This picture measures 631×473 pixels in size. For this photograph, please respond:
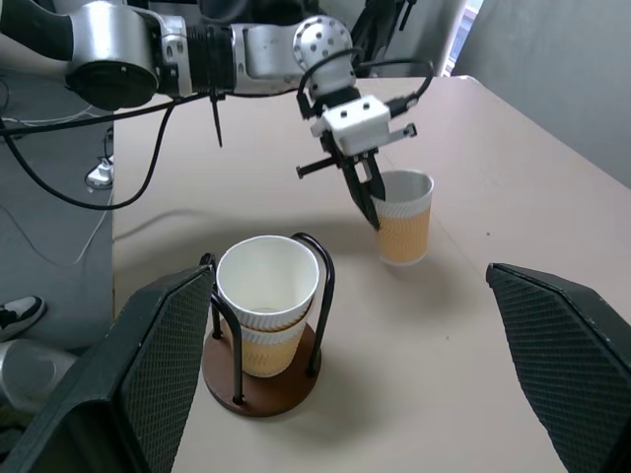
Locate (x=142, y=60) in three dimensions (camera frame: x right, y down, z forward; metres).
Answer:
(-0.140, -0.146, 0.319)

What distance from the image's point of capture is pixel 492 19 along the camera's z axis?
108.9cm

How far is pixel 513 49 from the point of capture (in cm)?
103.5

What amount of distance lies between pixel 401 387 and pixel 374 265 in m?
0.14

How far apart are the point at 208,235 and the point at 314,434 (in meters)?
0.24

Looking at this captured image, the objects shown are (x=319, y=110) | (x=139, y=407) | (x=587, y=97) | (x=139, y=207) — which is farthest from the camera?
(x=587, y=97)

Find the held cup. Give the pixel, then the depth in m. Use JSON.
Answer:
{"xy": [403, 216], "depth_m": 0.380}

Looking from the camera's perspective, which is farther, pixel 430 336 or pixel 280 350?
pixel 430 336

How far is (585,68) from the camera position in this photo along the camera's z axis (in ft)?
2.85

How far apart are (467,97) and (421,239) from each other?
1.932ft

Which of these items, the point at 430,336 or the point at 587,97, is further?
the point at 587,97

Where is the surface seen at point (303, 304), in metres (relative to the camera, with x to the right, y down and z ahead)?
(-0.005, 0.045, 0.262)

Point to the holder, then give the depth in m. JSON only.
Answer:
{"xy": [268, 396], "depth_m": 0.318}

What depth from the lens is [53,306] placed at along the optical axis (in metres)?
1.14

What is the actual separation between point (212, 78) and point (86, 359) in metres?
0.35

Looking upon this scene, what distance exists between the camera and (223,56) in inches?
13.98

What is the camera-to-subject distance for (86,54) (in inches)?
11.75

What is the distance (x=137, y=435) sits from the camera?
6.0cm

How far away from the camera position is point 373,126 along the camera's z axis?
331 mm
